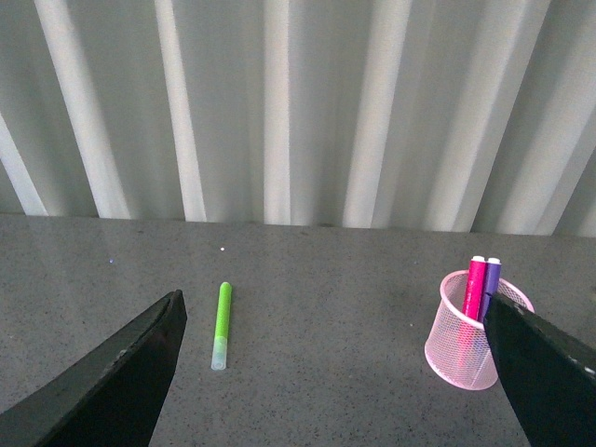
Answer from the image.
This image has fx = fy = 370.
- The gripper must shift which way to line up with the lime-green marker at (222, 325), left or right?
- Left.
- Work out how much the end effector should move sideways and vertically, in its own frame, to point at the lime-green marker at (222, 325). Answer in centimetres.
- Left by 10.0 cm / down by 25.7 cm.
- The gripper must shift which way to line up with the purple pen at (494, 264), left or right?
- Right.
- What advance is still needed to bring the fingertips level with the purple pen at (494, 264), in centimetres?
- ~21.3 cm.
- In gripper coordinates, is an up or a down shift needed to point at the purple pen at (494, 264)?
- Down.
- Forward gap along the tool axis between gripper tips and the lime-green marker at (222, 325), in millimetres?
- ~254 mm.
